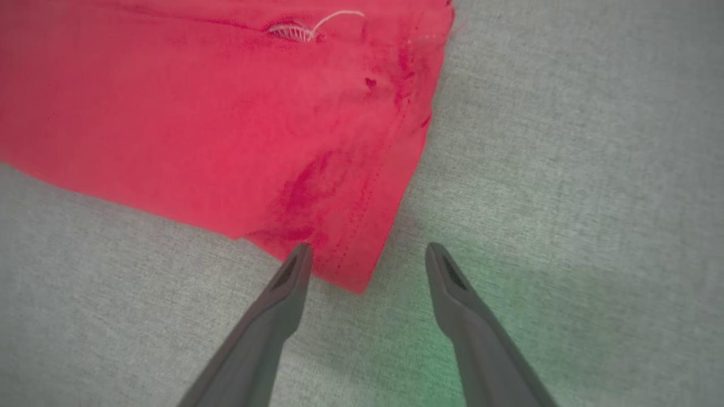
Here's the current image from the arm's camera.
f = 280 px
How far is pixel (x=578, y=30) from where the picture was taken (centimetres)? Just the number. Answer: 13.4
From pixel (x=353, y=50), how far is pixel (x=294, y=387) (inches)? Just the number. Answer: 6.0
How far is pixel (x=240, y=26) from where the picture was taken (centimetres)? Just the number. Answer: 13.0
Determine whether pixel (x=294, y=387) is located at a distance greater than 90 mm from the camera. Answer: Yes
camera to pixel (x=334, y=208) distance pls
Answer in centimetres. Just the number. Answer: 11.8
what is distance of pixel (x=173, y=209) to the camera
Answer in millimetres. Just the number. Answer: 127
